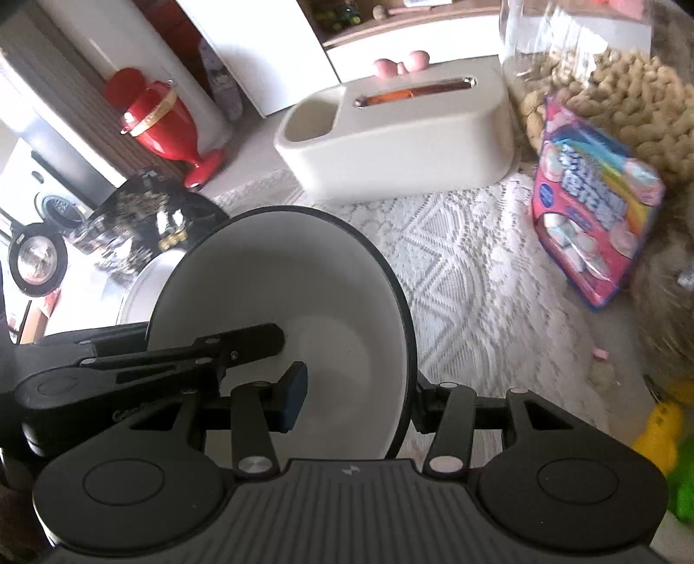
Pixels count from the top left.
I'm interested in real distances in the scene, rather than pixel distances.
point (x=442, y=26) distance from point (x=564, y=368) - 143.4 cm
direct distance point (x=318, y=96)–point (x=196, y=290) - 30.0 cm
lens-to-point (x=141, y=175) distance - 31.2 cm
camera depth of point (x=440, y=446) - 6.2 cm
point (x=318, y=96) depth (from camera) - 33.2 cm
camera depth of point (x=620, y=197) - 15.2 cm
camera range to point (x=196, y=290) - 14.5 cm
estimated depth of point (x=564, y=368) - 20.7 cm
